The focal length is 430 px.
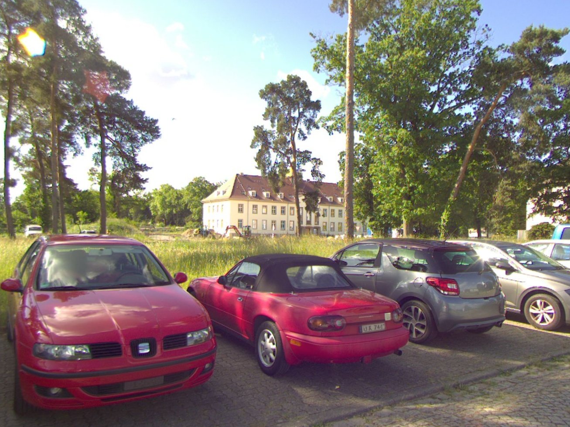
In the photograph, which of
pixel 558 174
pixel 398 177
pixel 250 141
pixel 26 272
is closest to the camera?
pixel 26 272

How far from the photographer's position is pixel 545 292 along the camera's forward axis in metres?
7.50

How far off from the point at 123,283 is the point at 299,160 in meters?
55.6

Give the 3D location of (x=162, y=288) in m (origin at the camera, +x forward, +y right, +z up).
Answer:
(4.22, -1.23, -0.72)

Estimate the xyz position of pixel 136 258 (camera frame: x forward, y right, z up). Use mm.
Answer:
(5629, -1978, -578)

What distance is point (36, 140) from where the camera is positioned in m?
49.9

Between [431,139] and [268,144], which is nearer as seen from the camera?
[431,139]

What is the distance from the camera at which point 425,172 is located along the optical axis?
43968 millimetres

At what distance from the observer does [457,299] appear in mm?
6039

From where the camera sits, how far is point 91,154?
41.3 m

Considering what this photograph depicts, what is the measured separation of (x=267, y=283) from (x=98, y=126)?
42071 mm

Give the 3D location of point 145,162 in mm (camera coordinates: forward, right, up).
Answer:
(47987, -15782, 5484)

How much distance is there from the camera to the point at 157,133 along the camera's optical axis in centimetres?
4572

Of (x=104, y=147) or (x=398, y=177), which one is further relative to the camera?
(x=398, y=177)

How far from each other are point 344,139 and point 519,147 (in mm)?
26986

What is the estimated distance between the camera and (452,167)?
4294cm

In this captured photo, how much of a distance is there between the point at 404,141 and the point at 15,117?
3720cm

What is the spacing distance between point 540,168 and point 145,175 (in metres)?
42.6

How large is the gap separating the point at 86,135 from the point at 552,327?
4220 centimetres

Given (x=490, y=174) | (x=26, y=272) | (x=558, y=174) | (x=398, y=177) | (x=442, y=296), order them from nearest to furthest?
(x=26, y=272)
(x=442, y=296)
(x=490, y=174)
(x=398, y=177)
(x=558, y=174)

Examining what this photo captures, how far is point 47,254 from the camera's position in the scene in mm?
5119

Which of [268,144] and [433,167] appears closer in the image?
[433,167]

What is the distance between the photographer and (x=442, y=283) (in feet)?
20.1
